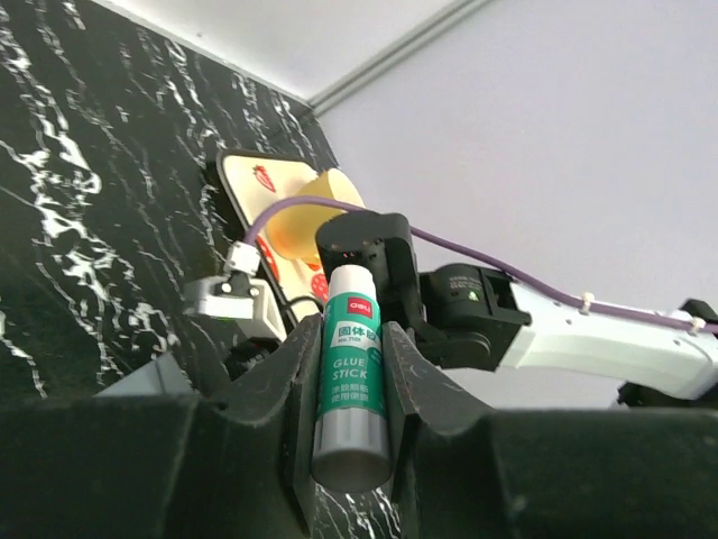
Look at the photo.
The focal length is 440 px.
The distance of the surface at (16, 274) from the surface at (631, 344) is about 0.429 metres.
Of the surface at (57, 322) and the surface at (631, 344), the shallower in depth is the surface at (57, 322).
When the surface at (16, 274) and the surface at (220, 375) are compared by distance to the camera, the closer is the surface at (16, 274).
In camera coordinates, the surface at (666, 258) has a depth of 0.755 metres.
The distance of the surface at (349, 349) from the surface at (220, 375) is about 0.276 metres.
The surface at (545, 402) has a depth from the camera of 0.862 metres.
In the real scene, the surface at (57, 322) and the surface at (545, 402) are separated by 0.844 metres, point to point.
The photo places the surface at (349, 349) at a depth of 0.122 metres.
